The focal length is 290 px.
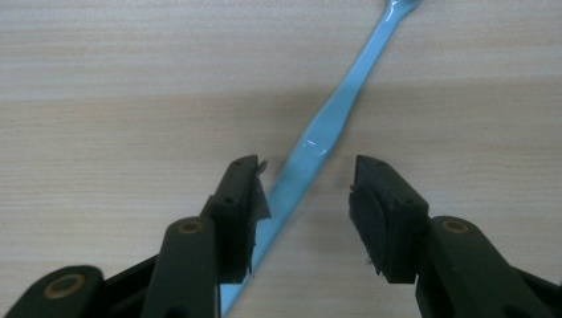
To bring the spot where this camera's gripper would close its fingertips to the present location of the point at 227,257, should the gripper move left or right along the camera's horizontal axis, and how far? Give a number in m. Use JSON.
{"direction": "left", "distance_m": 0.022}

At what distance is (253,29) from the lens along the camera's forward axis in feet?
0.35

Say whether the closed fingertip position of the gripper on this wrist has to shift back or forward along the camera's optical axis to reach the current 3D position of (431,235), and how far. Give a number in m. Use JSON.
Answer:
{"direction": "back", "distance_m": 0.049}

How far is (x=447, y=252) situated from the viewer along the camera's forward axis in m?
0.06

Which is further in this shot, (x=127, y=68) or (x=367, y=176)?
(x=127, y=68)

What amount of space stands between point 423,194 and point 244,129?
0.08 meters

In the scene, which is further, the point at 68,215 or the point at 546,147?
the point at 68,215

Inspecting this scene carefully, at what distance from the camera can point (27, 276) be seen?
161 mm

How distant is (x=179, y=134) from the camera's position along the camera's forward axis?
0.409 feet

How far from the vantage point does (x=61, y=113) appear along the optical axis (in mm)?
128

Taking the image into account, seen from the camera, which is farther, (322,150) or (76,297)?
(322,150)

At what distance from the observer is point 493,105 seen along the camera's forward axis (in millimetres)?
106

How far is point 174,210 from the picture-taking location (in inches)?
5.41

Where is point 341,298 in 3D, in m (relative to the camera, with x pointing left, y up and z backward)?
(-0.030, -0.070, -0.143)

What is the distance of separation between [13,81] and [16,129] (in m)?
0.02

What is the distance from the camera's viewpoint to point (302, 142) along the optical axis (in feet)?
0.38

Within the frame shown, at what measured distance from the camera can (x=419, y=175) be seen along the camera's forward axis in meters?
0.12

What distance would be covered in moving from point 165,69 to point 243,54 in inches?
1.30

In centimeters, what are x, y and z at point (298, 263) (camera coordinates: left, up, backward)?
(-0.9, -5.0, -13.9)

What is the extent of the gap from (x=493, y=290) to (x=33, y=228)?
0.639 ft

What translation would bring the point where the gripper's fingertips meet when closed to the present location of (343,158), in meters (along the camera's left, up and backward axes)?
(-0.017, 0.007, -0.007)

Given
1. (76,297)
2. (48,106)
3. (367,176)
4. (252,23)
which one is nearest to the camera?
(76,297)

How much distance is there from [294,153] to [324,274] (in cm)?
6.4

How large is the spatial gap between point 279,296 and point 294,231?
4.0 cm

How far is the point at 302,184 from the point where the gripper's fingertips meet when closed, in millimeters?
10

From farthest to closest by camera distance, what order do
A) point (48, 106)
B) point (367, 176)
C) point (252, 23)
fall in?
1. point (48, 106)
2. point (252, 23)
3. point (367, 176)

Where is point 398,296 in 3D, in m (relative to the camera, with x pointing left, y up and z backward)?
(-0.057, -0.066, -0.138)
